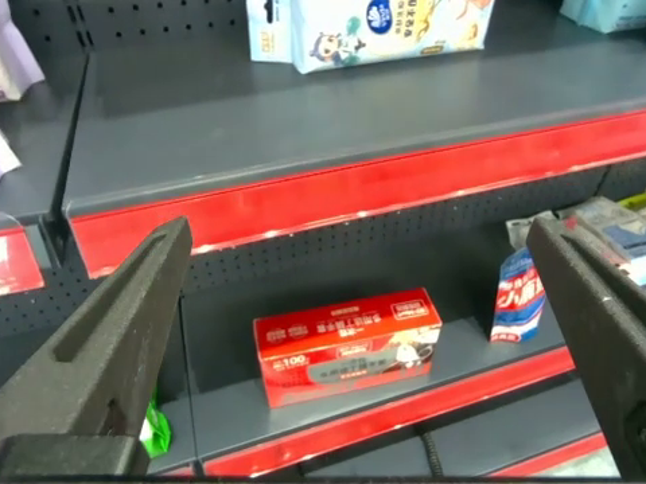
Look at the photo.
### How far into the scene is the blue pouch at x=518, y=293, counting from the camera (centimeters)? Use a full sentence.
Seen from the camera, the blue pouch at x=518, y=293 lies at a depth of 62.7 centimeters.

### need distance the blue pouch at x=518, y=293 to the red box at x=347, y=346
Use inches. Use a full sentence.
Measured in 3D, the distance from the blue pouch at x=518, y=293 to the red box at x=347, y=346 is 10.5 inches.

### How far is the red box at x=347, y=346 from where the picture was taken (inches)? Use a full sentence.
Relative to the camera, the red box at x=347, y=346 sits at a depth of 22.0 inches.

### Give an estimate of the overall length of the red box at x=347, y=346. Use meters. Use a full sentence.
The object referred to as the red box at x=347, y=346 is roughly 0.239 meters long.

